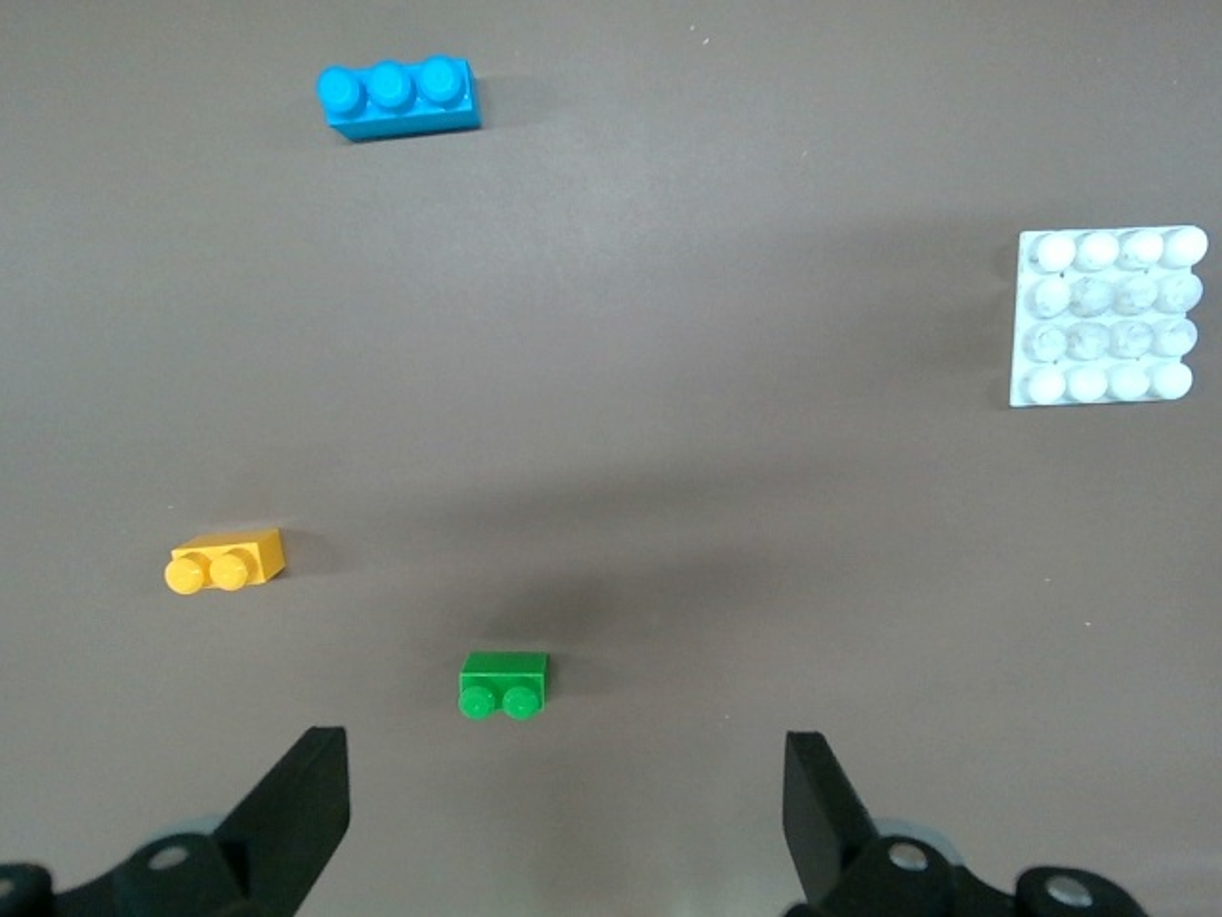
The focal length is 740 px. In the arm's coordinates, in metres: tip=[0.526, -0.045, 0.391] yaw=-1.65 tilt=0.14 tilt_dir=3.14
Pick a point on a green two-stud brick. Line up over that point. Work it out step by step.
Green two-stud brick: pixel (506, 682)
Spot straight below the gripper: (597, 432)
Offset right in the image ~ -0.070 m
Offset up in the image ~ -0.178 m
Image right, in the arm's axes = (cos(yaw), sin(yaw)) = (cos(-1.65), sin(-1.65)) = (-0.079, -0.997)
Image up, in the arm's axes = (-sin(yaw), cos(yaw)) = (0.997, -0.079)
Move = offset right * image right + offset up * image up = -0.070 * (-0.079, -0.997) + (-0.178) * (0.997, -0.079) = (-0.172, 0.084) m
Goal = tip + move = (0.526, -0.045) + (-0.172, 0.084) = (0.354, 0.039) m
Distance to move = sqrt((-0.172)**2 + 0.084**2) = 0.191 m
Lined up already (within 0.02 m)? 0.191 >= 0.02, so no
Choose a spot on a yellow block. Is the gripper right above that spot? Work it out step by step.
Yellow block: pixel (226, 562)
Spot straight below the gripper: (597, 432)
Offset right in the image ~ -0.258 m
Offset up in the image ~ -0.076 m
Image right, in the arm's axes = (cos(yaw), sin(yaw)) = (cos(-1.65), sin(-1.65)) = (-0.079, -0.997)
Image up, in the arm's axes = (-sin(yaw), cos(yaw)) = (0.997, -0.079)
Move = offset right * image right + offset up * image up = -0.258 * (-0.079, -0.997) + (-0.076) * (0.997, -0.079) = (-0.055, 0.263) m
Goal = tip + move = (0.526, -0.045) + (-0.055, 0.263) = (0.471, 0.218) m
Distance to move = sqrt((-0.055)**2 + 0.263**2) = 0.269 m
Lined up (within 0.02 m)? 0.269 >= 0.02, so no
